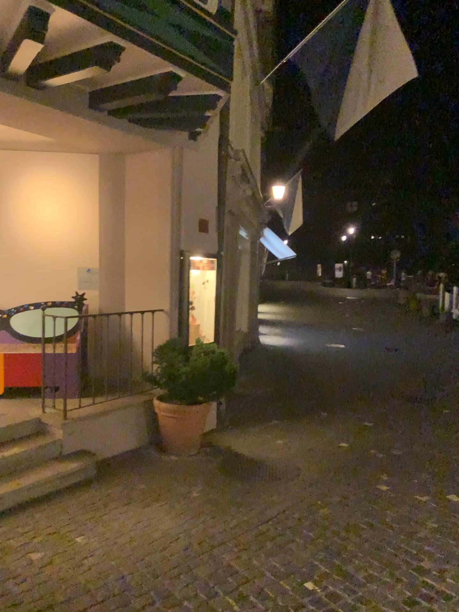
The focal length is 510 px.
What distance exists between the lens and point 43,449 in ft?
13.3

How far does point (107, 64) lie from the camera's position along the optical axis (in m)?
3.41

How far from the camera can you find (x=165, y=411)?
4633 millimetres

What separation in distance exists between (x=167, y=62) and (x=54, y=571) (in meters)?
3.26

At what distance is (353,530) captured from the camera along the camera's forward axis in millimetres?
3348

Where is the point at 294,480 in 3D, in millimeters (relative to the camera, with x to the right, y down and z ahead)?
(537, 1484, 4176)

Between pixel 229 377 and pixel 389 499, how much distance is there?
5.55ft

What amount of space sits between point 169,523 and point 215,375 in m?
1.52

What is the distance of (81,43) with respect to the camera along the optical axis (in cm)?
313

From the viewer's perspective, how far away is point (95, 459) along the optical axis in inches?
169

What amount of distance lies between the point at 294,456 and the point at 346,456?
1.64 ft

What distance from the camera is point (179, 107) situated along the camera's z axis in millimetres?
4172

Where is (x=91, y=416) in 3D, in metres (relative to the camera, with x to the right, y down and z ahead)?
(-1.21, 1.02, 4.48)

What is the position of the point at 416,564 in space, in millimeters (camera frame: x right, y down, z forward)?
(1097, 1551, 2986)

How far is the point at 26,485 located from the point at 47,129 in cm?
286

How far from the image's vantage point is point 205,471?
4301 mm

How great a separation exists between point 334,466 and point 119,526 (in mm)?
2053

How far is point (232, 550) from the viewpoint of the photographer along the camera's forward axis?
10.0 feet
